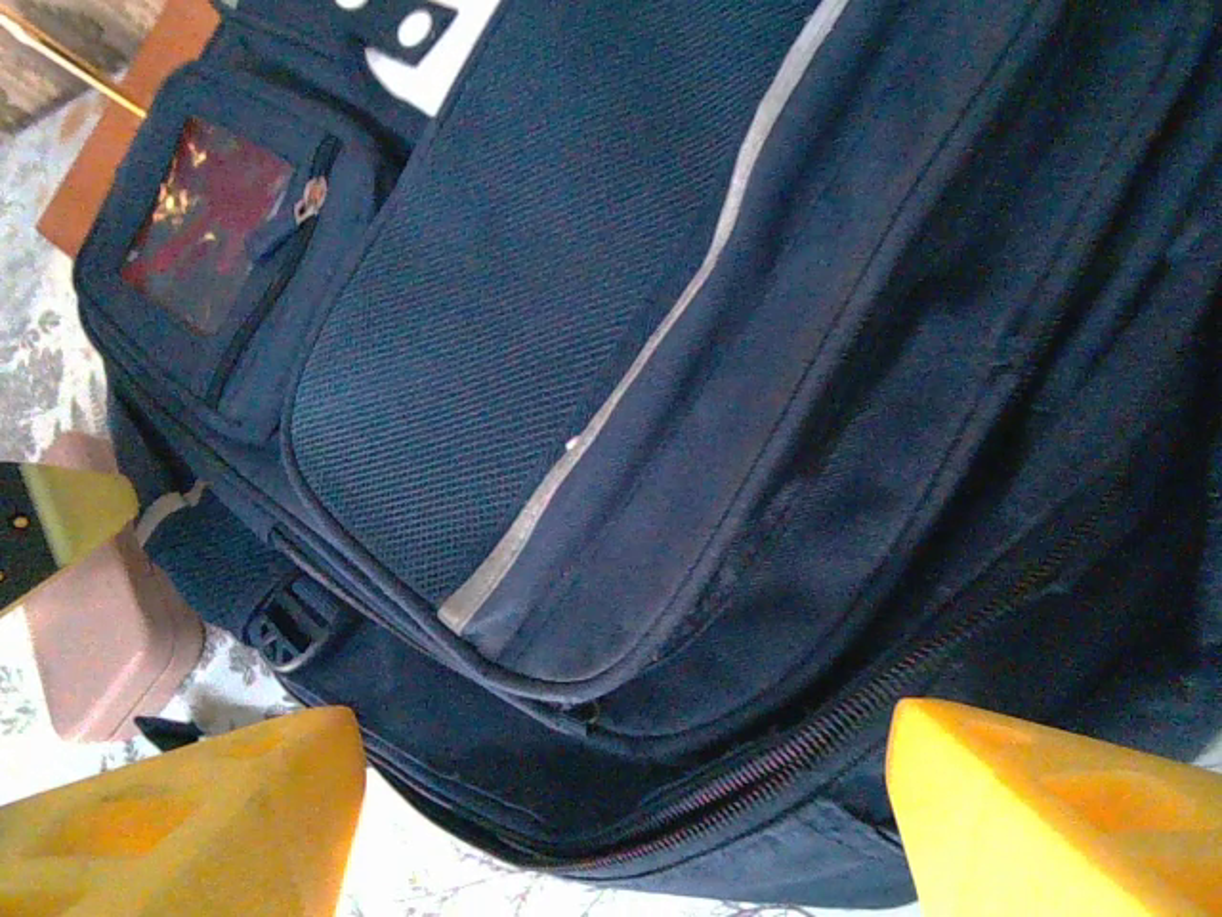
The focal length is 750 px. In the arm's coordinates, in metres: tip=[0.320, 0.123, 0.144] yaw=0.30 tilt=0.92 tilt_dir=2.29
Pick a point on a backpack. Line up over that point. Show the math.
Backpack: pixel (764, 381)
Spot straight below the gripper: (781, 742)
Error right in the image ≈ 0.007 m (measured in the arm's xy plane; from this camera angle, the point appears left of the landing spot)
Error up in the image ≈ 0.075 m
Image right, in the arm's axes = (cos(yaw), sin(yaw)) = (cos(0.30), sin(0.30)) = (0.955, 0.296)
Image up, in the arm's axes = (-sin(yaw), cos(yaw)) = (-0.296, 0.955)
Move = error right × image right + error up × image up = 0.007 × (0.955, 0.296) + 0.075 × (-0.296, 0.955) = (-0.016, 0.074) m
Goal = tip + move = (0.320, 0.123) + (-0.016, 0.074) = (0.304, 0.197) m
Distance to move = √((-0.016)² + 0.074²) = 0.076 m
Lined up before the move (within 0.02 m)? 0.076 ≥ 0.02, so no
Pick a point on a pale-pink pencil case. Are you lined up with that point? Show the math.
Pale-pink pencil case: pixel (104, 640)
Spot straight below the gripper: (781, 742)
Error right in the image ≈ -0.305 m
Error up in the image ≈ 0.048 m
Image right, in the arm's axes = (cos(yaw), sin(yaw)) = (cos(0.30), sin(0.30)) = (0.955, 0.296)
Image up, in the arm's axes = (-sin(yaw), cos(yaw)) = (-0.296, 0.955)
Move = error right × image right + error up × image up = -0.305 × (0.955, 0.296) + 0.048 × (-0.296, 0.955) = (-0.305, -0.044) m
Goal = tip + move = (0.320, 0.123) + (-0.305, -0.044) = (0.015, 0.079) m
Distance to move = √((-0.305)² + (-0.044)²) = 0.308 m
Lined up (within 0.02 m)? 0.308 ≥ 0.02, so no
